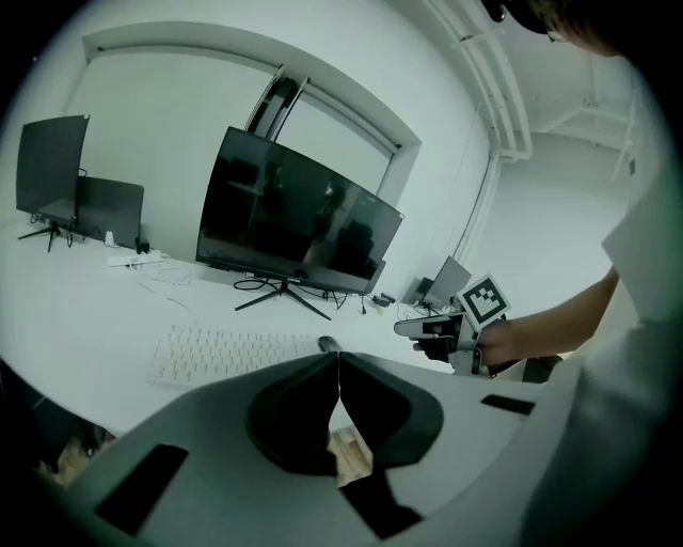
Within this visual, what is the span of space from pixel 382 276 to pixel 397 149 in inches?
34.48

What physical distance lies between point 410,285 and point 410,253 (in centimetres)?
31.0

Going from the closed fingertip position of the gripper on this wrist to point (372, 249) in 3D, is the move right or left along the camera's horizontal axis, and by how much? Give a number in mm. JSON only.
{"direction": "right", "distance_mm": 118}

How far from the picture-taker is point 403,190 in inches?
33.07

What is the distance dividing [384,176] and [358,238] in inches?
28.82

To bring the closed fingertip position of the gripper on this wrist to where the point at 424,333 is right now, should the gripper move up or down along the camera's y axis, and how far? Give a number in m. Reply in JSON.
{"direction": "down", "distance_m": 0.046}

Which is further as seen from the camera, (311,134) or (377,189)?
(377,189)

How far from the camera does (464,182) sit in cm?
110.3

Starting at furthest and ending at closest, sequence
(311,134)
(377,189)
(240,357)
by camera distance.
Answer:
(377,189) → (311,134) → (240,357)

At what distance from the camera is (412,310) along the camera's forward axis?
109.4cm

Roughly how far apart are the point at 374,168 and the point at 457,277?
1035 mm

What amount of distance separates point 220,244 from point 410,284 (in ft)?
4.200

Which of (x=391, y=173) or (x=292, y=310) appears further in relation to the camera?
(x=391, y=173)

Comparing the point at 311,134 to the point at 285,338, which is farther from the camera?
the point at 311,134

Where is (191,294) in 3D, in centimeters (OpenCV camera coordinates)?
(-43.3, 6.1, 37.7)

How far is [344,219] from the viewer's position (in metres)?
0.485

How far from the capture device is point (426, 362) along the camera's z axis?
55.5cm

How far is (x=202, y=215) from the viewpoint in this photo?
12.89 inches

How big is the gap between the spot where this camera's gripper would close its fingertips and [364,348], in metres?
0.453

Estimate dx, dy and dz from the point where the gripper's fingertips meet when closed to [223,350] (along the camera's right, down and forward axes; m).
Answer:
(-0.238, 0.102, 0.155)

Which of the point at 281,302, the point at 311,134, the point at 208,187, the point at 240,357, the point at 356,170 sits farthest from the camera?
the point at 356,170

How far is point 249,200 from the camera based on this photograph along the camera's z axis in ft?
1.181

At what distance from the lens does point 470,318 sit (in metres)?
0.191

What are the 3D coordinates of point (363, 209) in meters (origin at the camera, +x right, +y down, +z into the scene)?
(0.079, -0.203, 0.492)

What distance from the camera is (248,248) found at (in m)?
0.417

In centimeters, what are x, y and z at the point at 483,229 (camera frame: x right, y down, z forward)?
(163.2, -50.0, 142.1)

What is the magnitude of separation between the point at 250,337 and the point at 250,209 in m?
0.314
